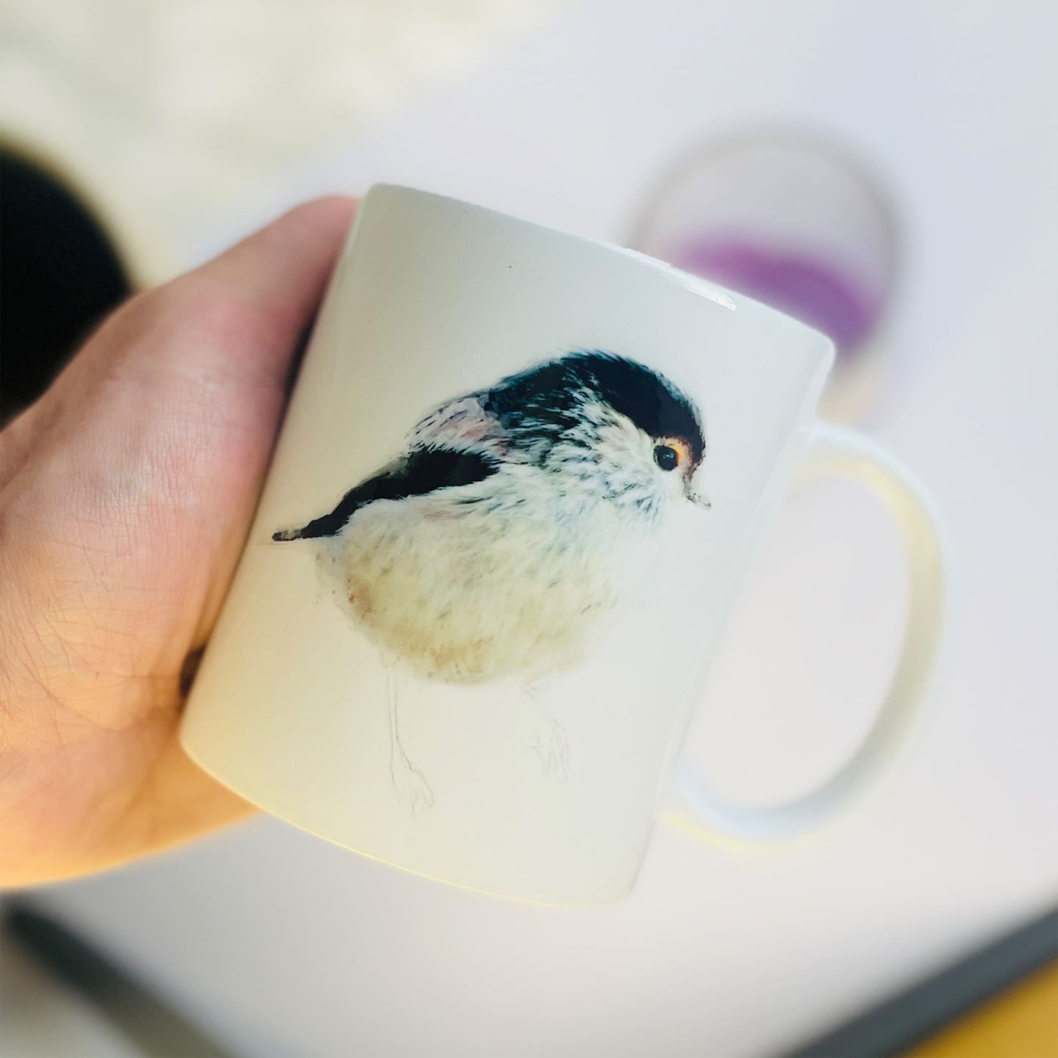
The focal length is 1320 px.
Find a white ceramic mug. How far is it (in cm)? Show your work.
Position in the image: (520, 556)
Edge pixels: (373, 853), (663, 266)
Span in pixels = √((663 − 373)² + (853 − 266)²) = 655 px
Physical span ≈ 9.5 cm
Depth = focal length × physical span ÷ span in pixels = 1320 × 9.5 ÷ 655 = 19.1 cm
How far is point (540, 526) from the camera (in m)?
0.188
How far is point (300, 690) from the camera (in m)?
0.194
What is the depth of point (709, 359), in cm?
18.8
